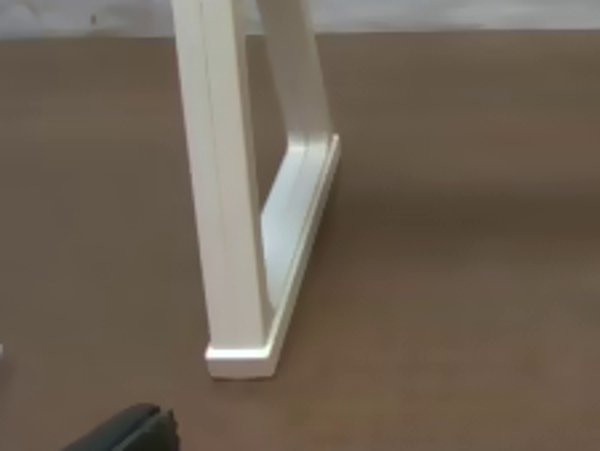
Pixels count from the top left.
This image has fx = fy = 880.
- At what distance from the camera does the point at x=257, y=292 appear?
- about 34.8 cm
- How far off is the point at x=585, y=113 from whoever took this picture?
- about 49.8 cm
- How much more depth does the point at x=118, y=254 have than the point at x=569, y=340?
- about 9.4 cm
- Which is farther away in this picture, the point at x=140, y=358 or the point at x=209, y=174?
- the point at x=140, y=358
